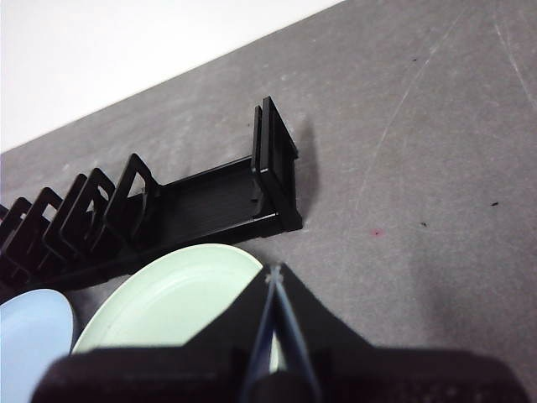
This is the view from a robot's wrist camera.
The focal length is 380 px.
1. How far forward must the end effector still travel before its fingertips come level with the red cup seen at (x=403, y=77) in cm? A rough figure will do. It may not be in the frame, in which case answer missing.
missing
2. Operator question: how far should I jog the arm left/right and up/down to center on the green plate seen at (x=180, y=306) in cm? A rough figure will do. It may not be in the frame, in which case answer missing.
9 cm to the left and 15 cm down
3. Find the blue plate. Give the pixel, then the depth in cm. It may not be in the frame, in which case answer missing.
(x=29, y=340), 41 cm
